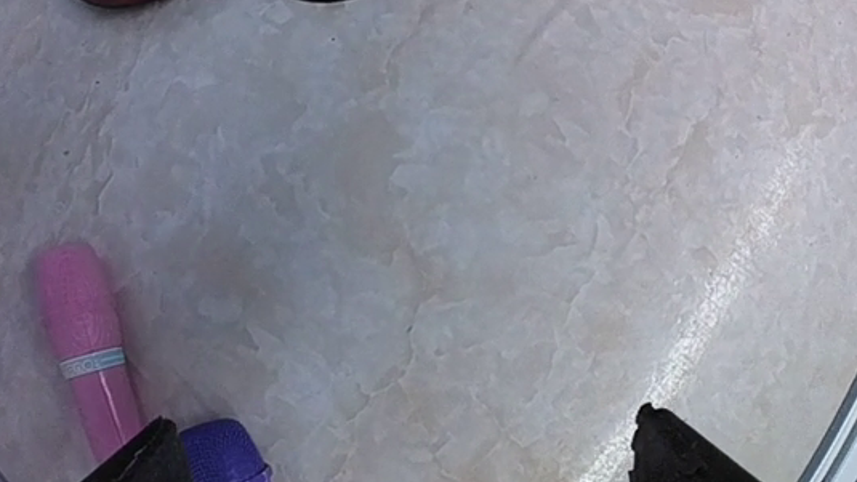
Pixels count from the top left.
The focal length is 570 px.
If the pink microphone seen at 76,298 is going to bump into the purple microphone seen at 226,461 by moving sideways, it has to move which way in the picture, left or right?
Right.
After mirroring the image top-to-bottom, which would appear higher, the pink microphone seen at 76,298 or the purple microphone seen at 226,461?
The purple microphone.
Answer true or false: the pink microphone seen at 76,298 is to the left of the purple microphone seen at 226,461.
True.
